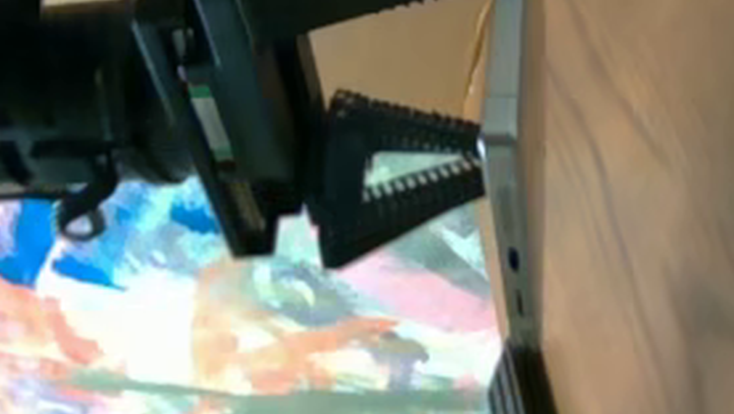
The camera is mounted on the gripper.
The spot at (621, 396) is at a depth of 45.3 cm.
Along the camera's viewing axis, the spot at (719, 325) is 36.0 cm out.
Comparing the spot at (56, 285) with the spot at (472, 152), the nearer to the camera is the spot at (472, 152).
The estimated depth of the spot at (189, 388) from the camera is 118.9 cm.
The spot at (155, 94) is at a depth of 23.8 cm.
